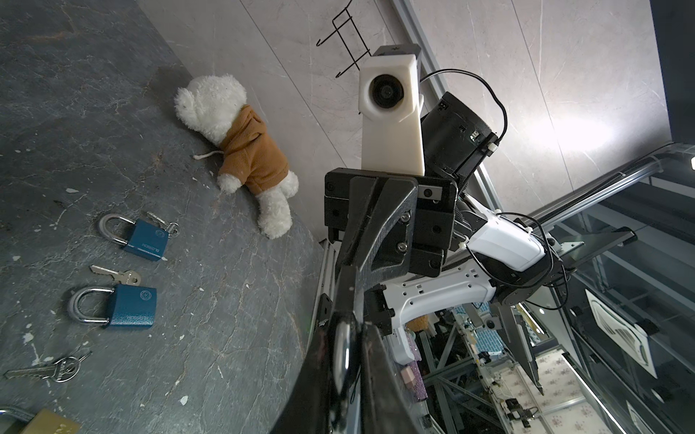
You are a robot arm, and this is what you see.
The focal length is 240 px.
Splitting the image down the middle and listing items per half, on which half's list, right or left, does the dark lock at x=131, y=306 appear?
Left
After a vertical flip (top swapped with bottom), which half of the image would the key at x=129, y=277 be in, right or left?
Left
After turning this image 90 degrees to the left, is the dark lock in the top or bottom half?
Bottom
